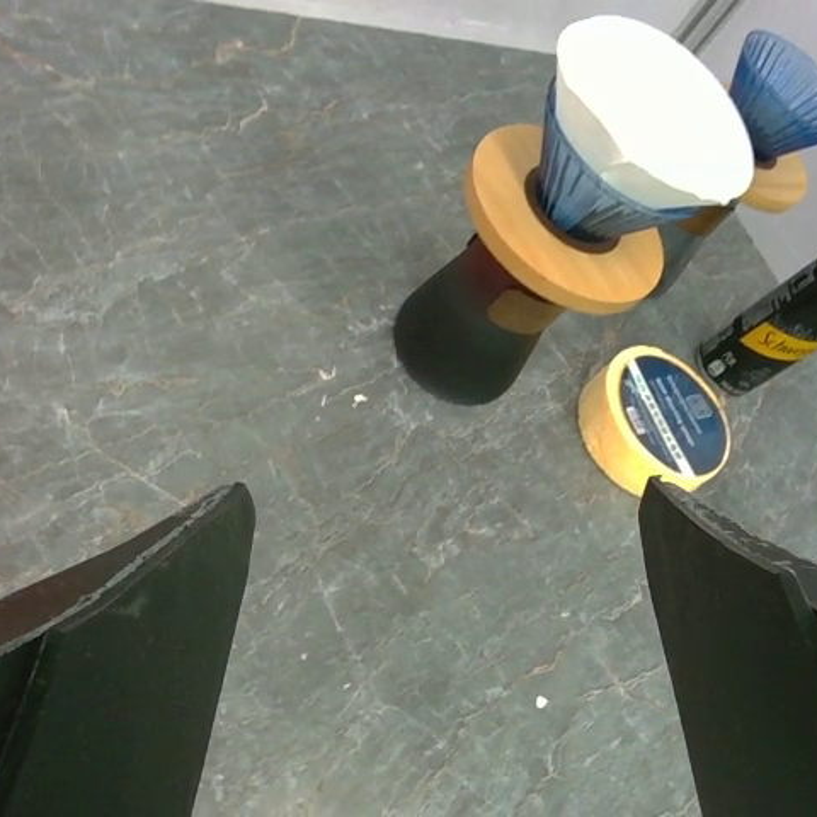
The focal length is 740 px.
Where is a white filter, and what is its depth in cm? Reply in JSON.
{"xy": [642, 102], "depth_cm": 32.1}
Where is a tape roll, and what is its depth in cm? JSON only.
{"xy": [654, 419], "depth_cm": 50.0}
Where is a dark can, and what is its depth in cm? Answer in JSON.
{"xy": [797, 317], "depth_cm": 53.4}
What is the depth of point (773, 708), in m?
0.088
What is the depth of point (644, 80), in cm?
33.0
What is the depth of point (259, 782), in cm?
32.7
